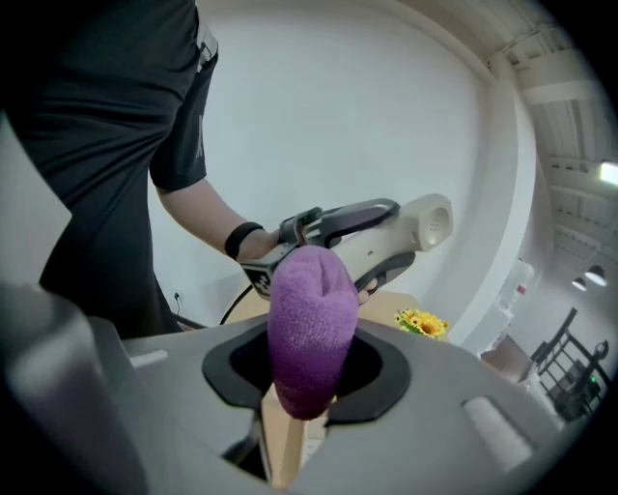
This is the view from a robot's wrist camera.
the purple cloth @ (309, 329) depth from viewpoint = 0.069 m.
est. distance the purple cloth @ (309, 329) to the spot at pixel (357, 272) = 0.082 m.
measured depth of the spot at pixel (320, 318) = 0.069 m.
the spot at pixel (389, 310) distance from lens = 0.648 m.
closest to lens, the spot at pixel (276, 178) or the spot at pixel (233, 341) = The spot at pixel (233, 341).
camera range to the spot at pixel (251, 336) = 0.069 m.
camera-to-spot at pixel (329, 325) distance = 0.069 m.
